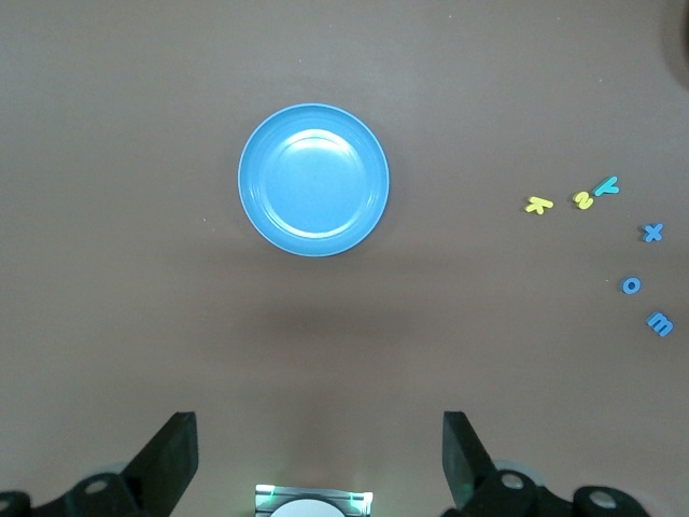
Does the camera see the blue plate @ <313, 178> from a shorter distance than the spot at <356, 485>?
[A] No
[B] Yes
[B] Yes
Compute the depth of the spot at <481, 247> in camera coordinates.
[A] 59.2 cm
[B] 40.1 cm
[A] 59.2 cm
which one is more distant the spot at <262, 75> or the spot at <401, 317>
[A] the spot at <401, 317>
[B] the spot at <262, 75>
[A] the spot at <401, 317>
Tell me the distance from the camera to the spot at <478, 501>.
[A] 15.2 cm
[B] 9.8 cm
[B] 9.8 cm
